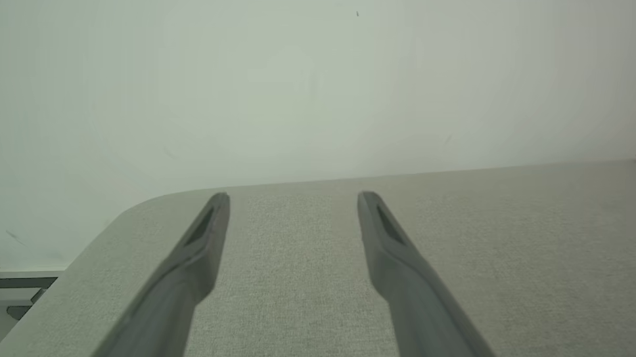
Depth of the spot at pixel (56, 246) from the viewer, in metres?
0.746 m
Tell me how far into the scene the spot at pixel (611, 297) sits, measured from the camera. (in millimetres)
278 mm
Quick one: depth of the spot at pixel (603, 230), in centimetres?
35.7 cm
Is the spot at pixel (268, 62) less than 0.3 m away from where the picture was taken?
no
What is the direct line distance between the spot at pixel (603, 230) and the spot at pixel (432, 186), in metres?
0.192 m
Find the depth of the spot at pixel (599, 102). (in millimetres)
672 mm
